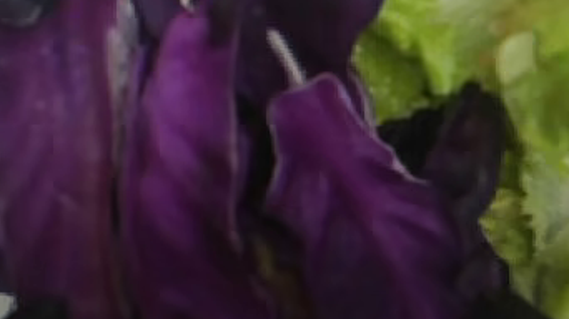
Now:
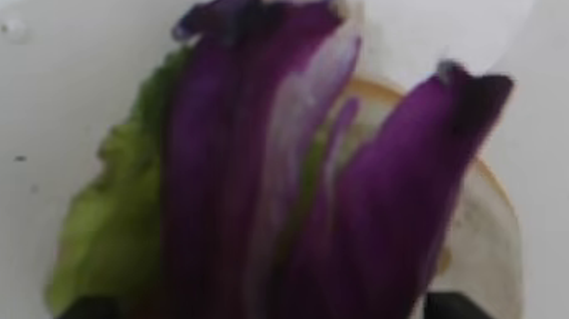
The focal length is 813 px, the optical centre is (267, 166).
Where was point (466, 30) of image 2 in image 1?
out of view
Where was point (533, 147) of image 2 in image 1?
out of view
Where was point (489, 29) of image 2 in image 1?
out of view
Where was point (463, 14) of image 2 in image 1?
out of view
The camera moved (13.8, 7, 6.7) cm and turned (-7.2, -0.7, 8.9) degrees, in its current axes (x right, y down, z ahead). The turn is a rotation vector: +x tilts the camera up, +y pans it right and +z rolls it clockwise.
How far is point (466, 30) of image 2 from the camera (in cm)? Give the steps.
Match in image 1: out of view, so can't triangulate
Depth by eye ≈ 15.8 cm
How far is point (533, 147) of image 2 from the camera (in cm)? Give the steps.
Match in image 1: out of view, so can't triangulate
Depth by eye ≈ 17.0 cm
